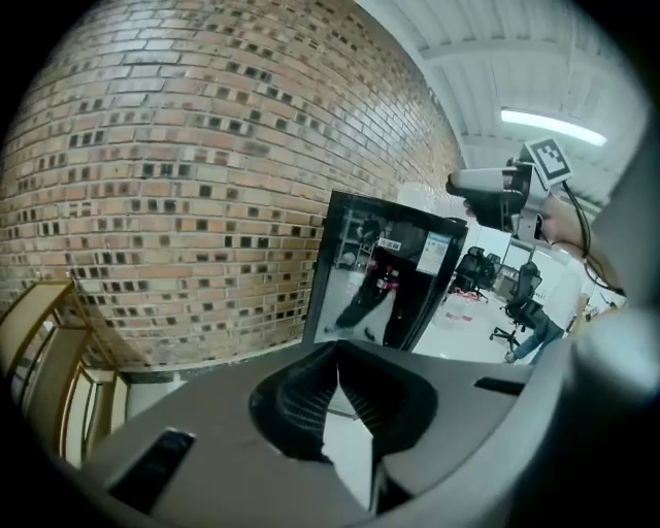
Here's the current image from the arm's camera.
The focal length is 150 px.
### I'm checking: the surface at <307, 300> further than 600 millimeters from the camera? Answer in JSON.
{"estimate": true}

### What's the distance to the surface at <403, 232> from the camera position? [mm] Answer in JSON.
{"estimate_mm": 384}

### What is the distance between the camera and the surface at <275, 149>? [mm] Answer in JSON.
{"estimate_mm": 518}

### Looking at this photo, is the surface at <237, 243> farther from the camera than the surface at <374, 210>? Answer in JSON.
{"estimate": true}

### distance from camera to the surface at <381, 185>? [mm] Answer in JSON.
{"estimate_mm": 943}

